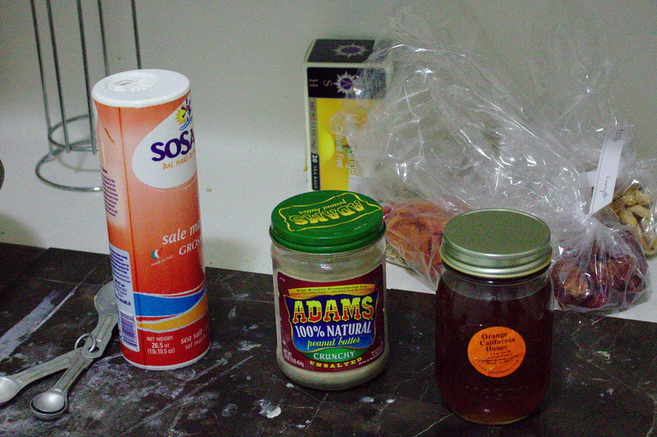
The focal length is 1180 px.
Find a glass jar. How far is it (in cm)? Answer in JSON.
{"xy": [494, 315], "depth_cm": 73.0}
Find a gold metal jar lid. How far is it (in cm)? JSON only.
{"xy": [496, 244], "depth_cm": 72.2}
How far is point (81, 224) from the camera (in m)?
1.07
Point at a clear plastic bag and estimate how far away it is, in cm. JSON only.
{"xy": [485, 146], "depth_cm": 92.4}
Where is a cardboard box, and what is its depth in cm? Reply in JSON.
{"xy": [335, 106], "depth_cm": 102.9}
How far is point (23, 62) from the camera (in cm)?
121.9
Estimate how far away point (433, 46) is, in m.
0.95
